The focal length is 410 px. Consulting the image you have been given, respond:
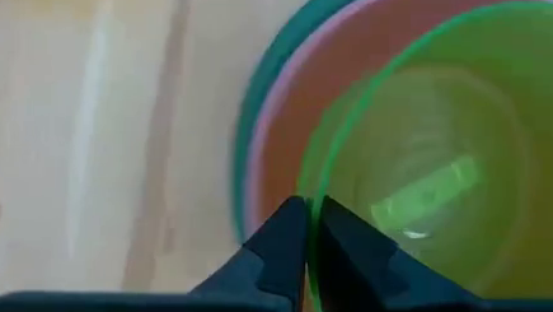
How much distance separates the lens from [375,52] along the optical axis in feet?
0.457

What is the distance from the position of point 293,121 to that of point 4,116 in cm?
18.6

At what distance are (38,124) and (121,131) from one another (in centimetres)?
4.7

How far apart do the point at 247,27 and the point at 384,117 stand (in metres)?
0.127

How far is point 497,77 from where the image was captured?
13.8 cm

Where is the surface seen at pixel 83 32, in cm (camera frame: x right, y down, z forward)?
(-11.1, -7.1, 23.3)

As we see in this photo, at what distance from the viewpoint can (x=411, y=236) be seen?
0.148 metres

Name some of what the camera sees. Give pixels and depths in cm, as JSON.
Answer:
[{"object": "lime-green bowl", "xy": [459, 167], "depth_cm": 14.9}, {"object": "pink bowl", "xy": [300, 105], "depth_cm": 13.2}]

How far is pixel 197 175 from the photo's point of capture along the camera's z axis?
0.228 m

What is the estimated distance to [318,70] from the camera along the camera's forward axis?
0.134 meters

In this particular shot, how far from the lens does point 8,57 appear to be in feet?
0.755

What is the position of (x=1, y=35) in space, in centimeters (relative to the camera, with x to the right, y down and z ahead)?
(-15.8, -6.9, 23.1)

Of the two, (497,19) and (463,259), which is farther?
(463,259)

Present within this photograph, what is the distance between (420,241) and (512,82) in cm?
6.3

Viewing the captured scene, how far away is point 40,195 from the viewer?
225mm

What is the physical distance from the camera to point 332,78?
0.444 feet

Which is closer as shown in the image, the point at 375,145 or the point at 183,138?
the point at 375,145

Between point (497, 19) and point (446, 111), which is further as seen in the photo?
point (446, 111)
